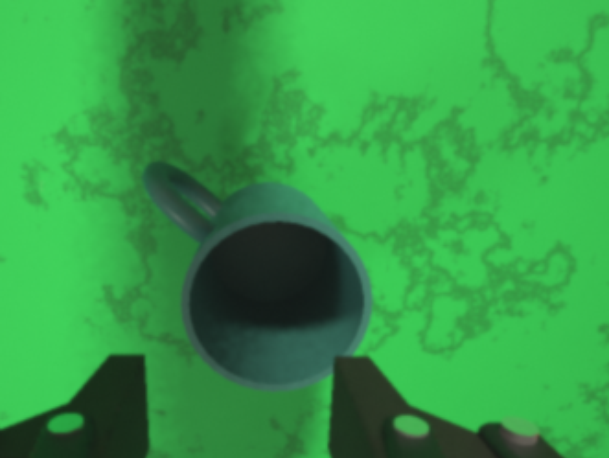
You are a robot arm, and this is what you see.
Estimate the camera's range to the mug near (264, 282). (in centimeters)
26.2 centimeters
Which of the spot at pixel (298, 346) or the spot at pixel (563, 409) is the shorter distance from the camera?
The spot at pixel (298, 346)
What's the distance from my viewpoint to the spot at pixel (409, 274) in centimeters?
27.5 centimeters
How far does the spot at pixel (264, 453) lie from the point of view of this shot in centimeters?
29.0 centimeters
